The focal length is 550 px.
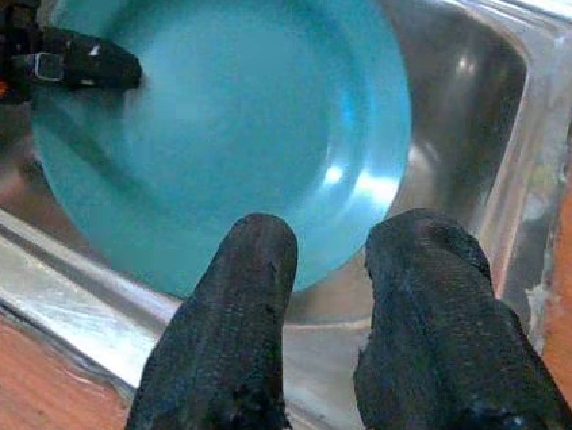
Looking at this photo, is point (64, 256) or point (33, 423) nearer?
point (33, 423)

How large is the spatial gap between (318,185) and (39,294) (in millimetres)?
207

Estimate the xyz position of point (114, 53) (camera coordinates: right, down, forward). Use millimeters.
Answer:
(-96, -90, 297)

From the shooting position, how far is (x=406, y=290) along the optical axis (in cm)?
7.8

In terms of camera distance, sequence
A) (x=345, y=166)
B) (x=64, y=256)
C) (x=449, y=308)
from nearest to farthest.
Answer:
1. (x=449, y=308)
2. (x=64, y=256)
3. (x=345, y=166)

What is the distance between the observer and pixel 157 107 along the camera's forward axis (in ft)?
1.059

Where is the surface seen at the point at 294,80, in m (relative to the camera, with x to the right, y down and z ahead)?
(0.005, -0.087, 0.348)

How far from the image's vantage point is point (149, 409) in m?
0.063

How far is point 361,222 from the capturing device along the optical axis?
34.5 cm

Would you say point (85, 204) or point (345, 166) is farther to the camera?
point (345, 166)

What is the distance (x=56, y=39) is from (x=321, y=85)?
0.162 m

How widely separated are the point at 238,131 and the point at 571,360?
21.8cm

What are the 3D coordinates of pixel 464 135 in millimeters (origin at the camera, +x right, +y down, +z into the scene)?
(141, -63, 428)

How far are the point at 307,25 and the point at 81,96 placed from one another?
147mm

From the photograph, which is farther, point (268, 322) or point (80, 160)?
point (80, 160)

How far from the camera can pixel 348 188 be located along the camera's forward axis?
1.150 feet

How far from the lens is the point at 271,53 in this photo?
34.3 centimetres

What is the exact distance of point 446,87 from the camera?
0.445 metres

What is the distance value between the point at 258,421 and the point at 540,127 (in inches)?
11.70

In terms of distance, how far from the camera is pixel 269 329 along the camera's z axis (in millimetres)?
70

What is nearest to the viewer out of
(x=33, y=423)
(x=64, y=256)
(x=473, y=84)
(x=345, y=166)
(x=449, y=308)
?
(x=449, y=308)

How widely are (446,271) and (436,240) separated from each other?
0.011 m

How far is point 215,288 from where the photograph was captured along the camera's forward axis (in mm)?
76
